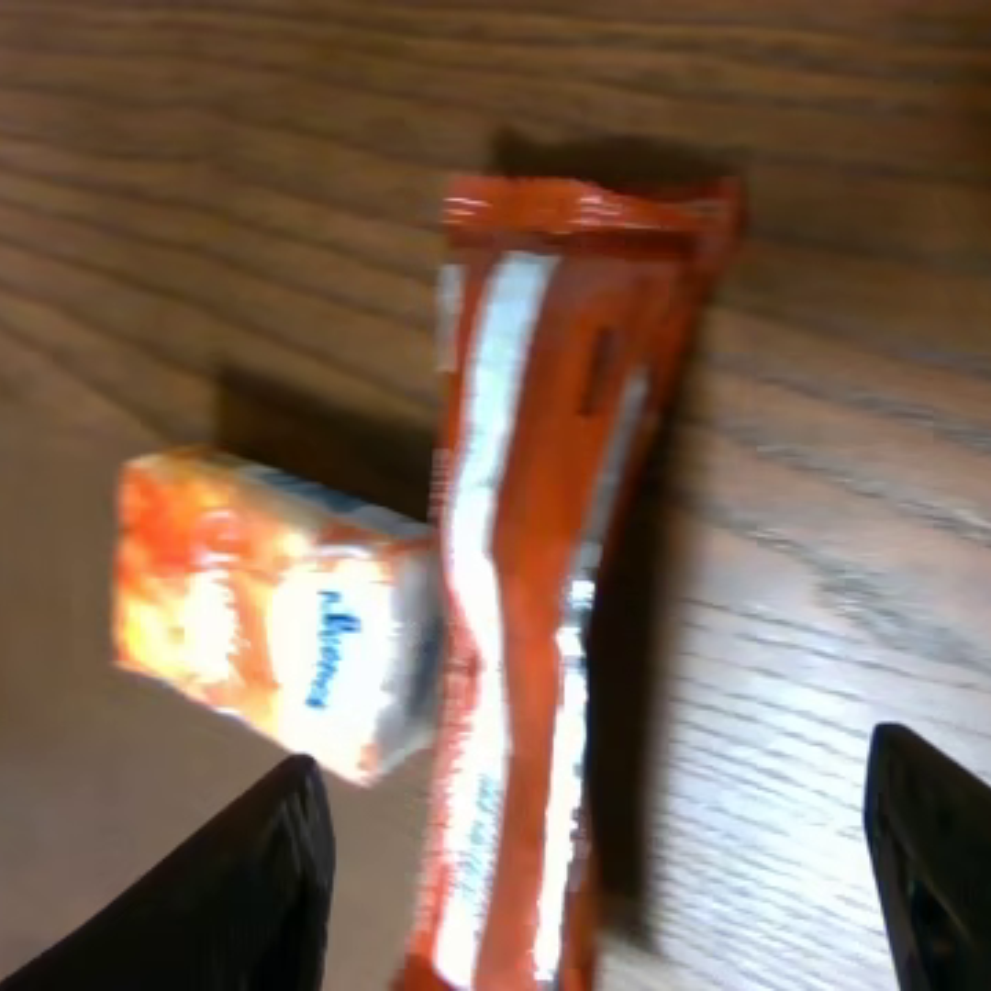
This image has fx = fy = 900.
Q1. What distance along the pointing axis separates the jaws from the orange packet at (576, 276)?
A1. roughly 7.3 centimetres

